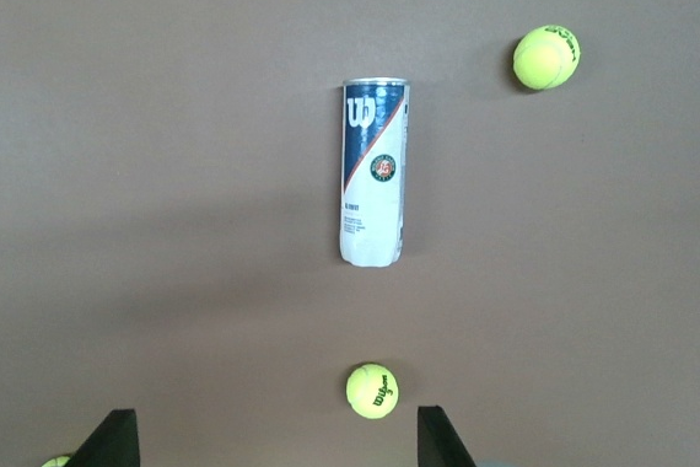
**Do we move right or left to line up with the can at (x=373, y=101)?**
Right.

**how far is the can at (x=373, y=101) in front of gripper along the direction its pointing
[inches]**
14.2 inches.

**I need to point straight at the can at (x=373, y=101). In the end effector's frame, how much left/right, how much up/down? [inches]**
3.2 inches right and 6.6 inches up.

